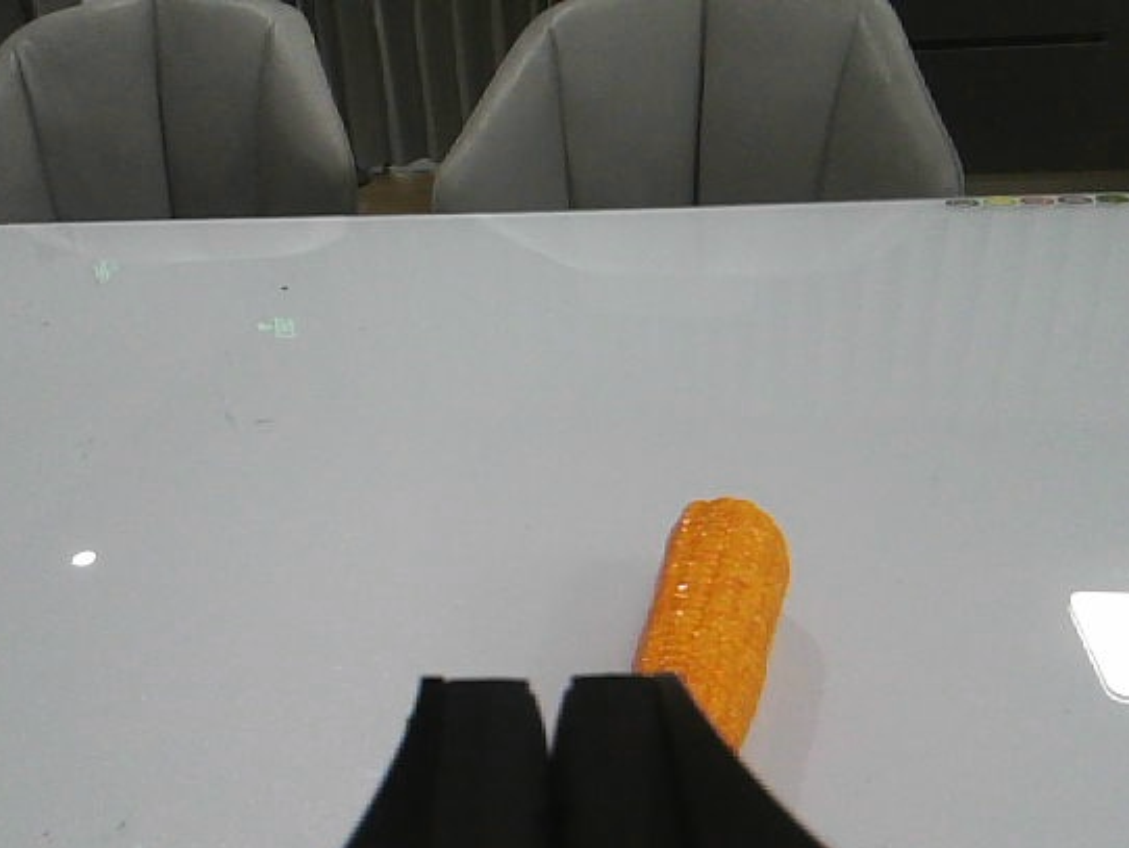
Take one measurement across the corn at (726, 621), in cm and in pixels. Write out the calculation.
True span ≈ 4.3 cm
Opposite edges: (653, 600), (775, 636)
Span in the image = √((775 - 653)² + (636 - 600)²) = 127 px
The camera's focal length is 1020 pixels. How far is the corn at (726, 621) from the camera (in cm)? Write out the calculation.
Distance from the camera = focal length × true span / span in the image = 1020 × 4.3 / 127 = 34.5 cm
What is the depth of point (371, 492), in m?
0.484
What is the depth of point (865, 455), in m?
0.487
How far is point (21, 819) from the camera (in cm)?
32.7
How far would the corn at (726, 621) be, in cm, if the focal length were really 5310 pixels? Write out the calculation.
Distance from the camera = focal length × true span / span in the image = 5310 × 4.3 / 127 = 179.8 cm
